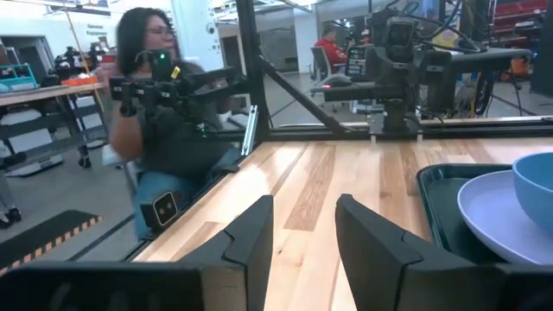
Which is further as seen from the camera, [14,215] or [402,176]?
[14,215]

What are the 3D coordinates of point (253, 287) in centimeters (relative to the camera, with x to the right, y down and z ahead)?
(-0.6, 3.1, 6.6)

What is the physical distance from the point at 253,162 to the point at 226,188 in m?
0.135

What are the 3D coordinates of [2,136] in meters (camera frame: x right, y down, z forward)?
(-3.018, -0.240, 3.043)

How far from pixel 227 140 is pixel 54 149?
11.557 ft

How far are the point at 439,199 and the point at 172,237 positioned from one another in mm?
411

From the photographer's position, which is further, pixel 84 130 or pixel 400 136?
pixel 84 130

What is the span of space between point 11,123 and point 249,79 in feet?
13.255

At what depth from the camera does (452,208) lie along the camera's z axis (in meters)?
0.400

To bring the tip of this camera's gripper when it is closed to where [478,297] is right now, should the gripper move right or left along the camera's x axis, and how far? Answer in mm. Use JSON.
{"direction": "right", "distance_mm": 18}

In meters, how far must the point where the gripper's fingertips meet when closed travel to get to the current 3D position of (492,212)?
0.364

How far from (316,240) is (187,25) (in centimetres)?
505.2

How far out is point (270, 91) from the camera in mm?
824

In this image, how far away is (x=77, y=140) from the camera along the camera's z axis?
3.505 meters

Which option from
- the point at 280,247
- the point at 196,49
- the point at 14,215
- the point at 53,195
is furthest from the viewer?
the point at 196,49

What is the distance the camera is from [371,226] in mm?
77

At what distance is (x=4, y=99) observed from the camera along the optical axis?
2431 mm

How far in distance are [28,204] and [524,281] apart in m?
3.694

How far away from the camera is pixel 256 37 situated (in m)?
0.725

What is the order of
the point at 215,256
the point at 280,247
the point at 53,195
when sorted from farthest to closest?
the point at 53,195, the point at 280,247, the point at 215,256

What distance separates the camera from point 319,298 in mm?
289

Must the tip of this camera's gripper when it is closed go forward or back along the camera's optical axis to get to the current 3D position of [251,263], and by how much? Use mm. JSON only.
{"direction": "back", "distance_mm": 47}

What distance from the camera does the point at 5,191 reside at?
7.765 feet

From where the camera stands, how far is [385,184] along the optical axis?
498 mm

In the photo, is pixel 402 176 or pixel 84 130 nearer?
pixel 402 176

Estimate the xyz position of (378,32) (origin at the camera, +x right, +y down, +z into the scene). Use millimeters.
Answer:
(202, -253, 560)

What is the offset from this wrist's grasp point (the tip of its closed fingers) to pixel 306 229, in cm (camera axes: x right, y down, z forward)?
(3.1, 8.4, 29.5)
